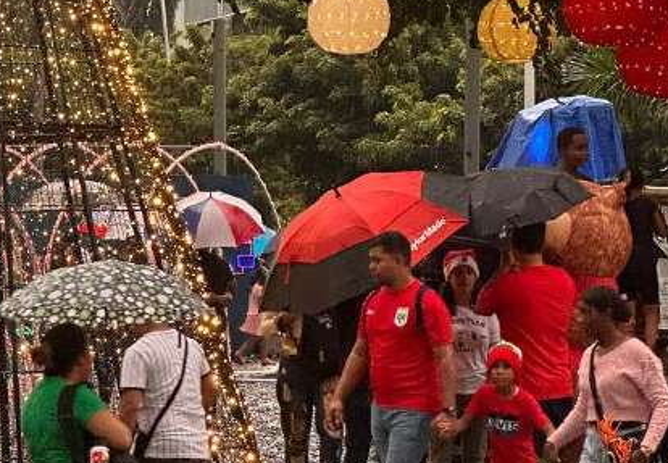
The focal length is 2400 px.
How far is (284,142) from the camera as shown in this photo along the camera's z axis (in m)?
50.7

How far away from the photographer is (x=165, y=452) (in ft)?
36.9

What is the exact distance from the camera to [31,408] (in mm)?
9951

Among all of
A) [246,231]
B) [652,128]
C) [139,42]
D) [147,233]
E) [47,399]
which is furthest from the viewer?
[139,42]

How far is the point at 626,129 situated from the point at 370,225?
84.6 ft

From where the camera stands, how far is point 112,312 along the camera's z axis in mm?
10969

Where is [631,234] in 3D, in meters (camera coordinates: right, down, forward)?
(1.89, 0.02, 15.24)

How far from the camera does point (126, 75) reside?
47.5 ft

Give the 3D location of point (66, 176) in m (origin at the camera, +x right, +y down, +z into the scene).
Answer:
(-1.60, -0.33, 14.30)

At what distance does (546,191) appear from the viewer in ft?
46.0

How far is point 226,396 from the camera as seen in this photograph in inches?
567

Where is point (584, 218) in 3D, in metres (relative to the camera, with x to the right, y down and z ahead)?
(1.52, -0.08, 14.58)

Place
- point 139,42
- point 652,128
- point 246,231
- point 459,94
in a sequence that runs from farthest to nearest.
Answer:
point 139,42, point 459,94, point 652,128, point 246,231

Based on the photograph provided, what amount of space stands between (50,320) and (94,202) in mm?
3954

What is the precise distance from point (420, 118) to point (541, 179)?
33.6 m

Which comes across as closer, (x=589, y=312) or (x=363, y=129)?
(x=589, y=312)

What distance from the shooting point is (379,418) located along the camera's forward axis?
12334 mm

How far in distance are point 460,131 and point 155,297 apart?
3607cm

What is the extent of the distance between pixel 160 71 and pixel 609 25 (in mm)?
46103

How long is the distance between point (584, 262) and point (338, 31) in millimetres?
2279

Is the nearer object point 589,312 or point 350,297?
point 589,312

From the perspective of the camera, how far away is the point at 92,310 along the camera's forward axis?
433 inches

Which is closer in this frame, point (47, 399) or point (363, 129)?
point (47, 399)
